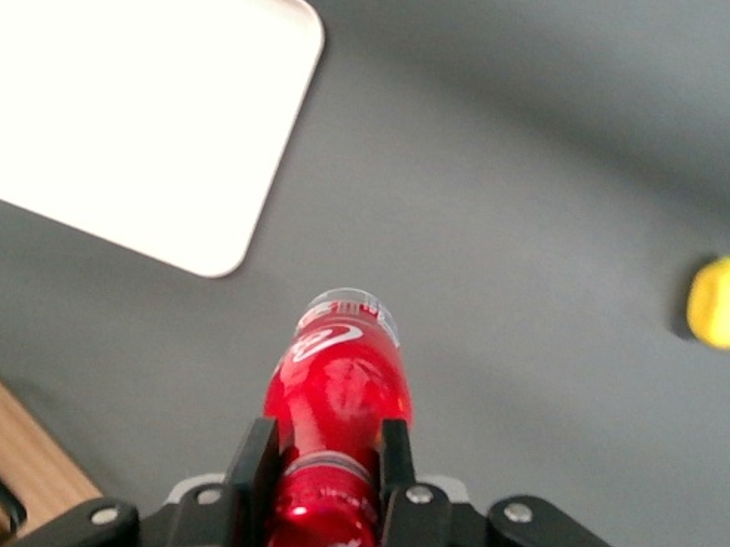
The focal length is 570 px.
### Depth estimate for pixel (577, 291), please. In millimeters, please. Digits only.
559

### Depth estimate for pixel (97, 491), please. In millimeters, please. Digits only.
562

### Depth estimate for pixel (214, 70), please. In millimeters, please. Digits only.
505

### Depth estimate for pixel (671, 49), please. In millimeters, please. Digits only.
527

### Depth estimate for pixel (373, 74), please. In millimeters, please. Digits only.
515

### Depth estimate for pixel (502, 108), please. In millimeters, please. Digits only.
527

